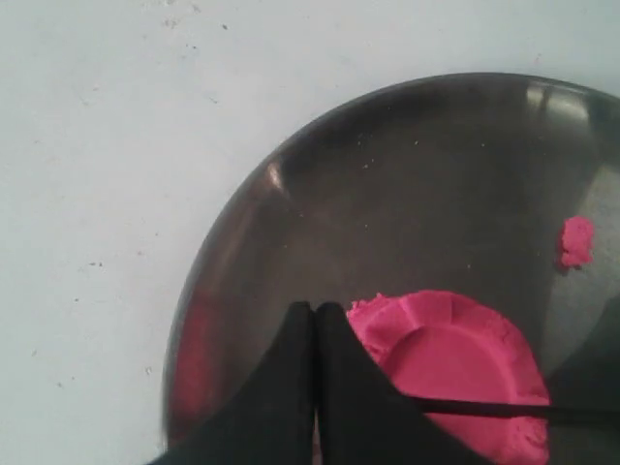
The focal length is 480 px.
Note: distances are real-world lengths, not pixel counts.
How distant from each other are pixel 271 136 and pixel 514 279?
0.12 metres

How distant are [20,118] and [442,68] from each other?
0.652 ft

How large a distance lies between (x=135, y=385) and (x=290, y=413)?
11.6 cm

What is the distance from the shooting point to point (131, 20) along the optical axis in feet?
0.81

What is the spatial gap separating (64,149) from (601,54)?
26.6 cm

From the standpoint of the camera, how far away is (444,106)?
0.21m

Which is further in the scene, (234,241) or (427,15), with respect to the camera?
(427,15)

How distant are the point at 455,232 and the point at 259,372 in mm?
129

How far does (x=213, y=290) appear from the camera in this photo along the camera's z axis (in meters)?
0.17

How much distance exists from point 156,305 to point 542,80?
0.19 meters

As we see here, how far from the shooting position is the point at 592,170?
202 millimetres

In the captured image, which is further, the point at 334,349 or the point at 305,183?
the point at 305,183

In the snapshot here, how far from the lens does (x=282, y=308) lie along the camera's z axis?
176mm

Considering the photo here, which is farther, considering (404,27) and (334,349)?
(404,27)

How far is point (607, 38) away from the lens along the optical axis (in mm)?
255

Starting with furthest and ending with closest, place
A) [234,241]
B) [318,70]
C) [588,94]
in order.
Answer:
[318,70] > [588,94] > [234,241]

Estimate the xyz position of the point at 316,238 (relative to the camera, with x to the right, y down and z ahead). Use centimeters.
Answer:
(0.3, 1.1, 18.7)

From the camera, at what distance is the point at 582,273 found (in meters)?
0.19

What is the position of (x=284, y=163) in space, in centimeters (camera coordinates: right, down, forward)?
(-1.0, -2.0, 19.6)

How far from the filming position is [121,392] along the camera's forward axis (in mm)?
166

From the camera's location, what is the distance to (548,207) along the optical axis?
19.7cm

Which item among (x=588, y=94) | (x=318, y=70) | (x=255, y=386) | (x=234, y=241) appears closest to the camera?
(x=255, y=386)

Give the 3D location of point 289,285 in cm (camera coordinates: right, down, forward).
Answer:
(-0.7, 2.8, 18.0)
